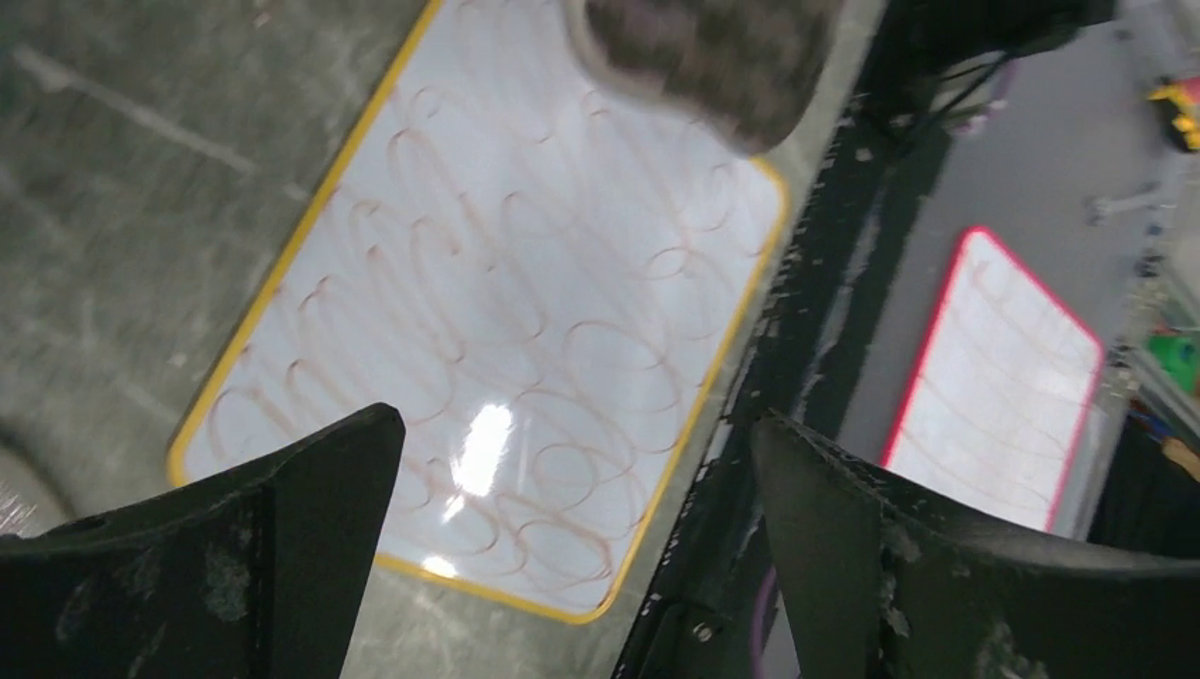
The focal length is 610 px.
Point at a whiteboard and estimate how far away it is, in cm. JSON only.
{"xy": [998, 402], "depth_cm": 60.9}
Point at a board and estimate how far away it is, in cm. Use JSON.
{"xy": [514, 276], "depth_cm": 36.9}
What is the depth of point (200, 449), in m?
0.301
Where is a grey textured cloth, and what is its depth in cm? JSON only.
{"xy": [726, 55], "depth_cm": 20.2}
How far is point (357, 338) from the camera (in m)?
0.331
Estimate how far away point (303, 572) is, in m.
0.100
